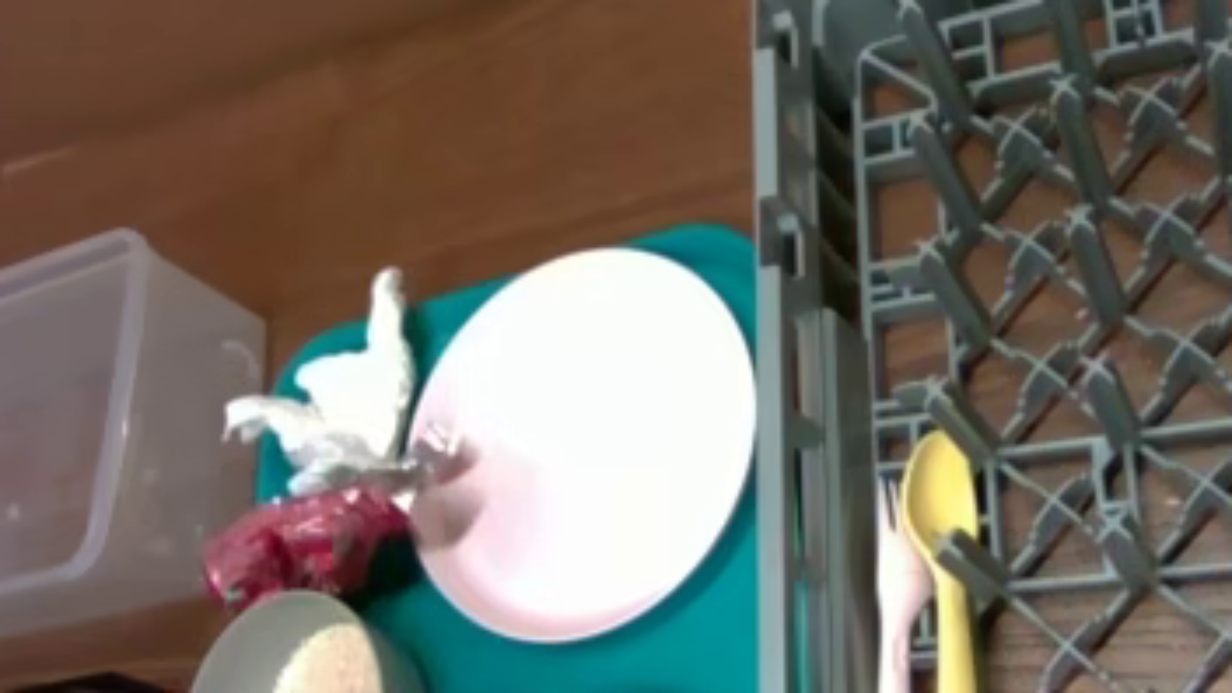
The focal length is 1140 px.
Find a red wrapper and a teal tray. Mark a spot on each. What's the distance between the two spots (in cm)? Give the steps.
Red wrapper: pixel (302, 544), depth ≈ 50.5 cm
Teal tray: pixel (666, 666), depth ≈ 48.6 cm
Difference across the image ≈ 17.2 cm
Depth difference = 50.5 − 48.6 = 1.9 cm
Straight-line distance = √(difference across the image² + depth difference²) = √(17.2² + 1.9²) = 17.3 cm
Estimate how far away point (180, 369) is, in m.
0.585
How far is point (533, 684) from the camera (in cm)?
51.0
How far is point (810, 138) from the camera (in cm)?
45.7
